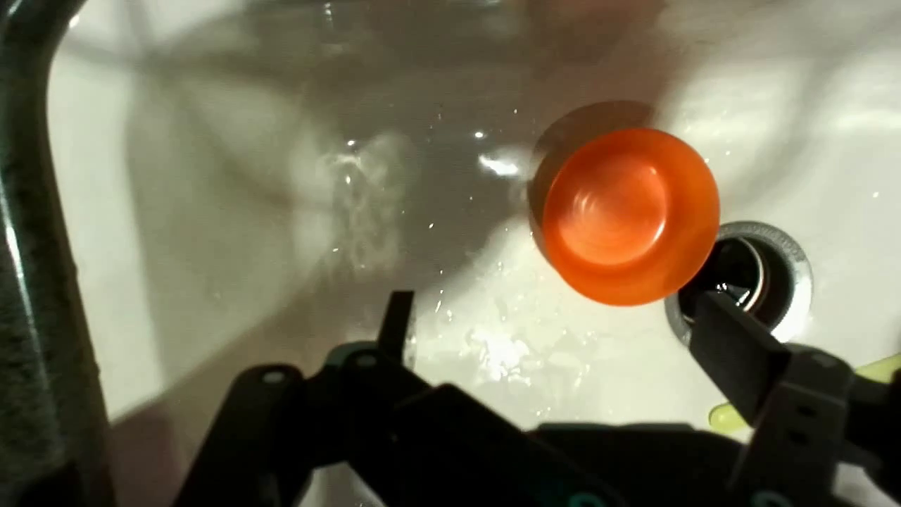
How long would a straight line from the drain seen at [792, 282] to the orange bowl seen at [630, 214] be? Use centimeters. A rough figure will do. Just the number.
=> 13
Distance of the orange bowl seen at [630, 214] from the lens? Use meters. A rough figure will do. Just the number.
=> 0.38
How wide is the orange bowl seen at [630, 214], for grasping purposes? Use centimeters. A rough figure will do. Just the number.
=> 12
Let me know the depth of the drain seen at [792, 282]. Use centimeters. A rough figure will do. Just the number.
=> 39
